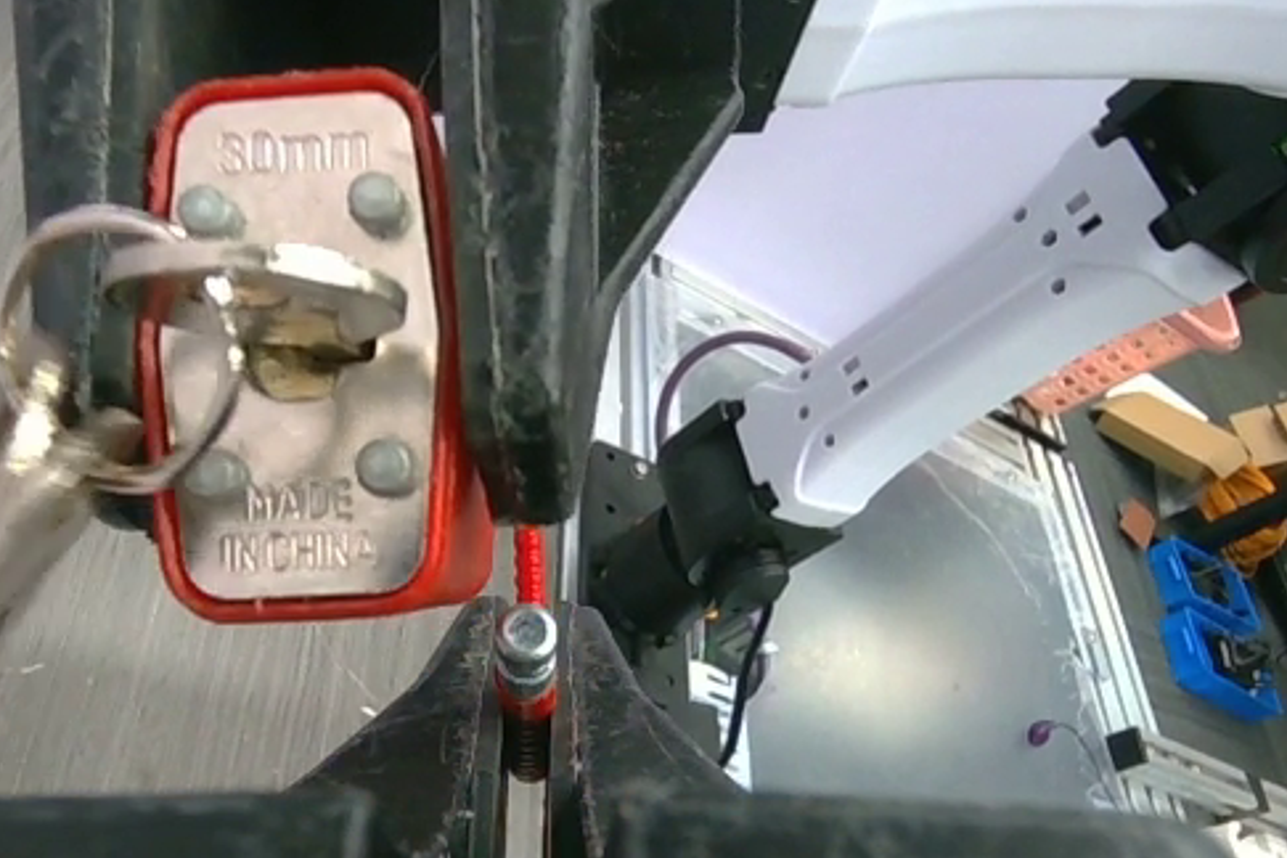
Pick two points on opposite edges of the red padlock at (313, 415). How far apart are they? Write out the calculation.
Physical span ≈ 3.3 cm
Opposite edges: (283, 74), (331, 618)
Span in the image = √((331 - 283)² + (618 - 74)²) = 546 px
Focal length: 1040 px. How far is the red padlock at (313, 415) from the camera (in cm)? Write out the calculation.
Distance from the camera = focal length · physical span / span in the image = 1040 · 3.3 / 546 = 6.3 cm
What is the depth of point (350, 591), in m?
0.064
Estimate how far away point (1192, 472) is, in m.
3.245
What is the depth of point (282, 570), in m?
0.064
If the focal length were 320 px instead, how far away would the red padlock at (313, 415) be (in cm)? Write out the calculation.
Distance from the camera = focal length · physical span / span in the image = 320 · 3.3 / 546 = 1.9 cm
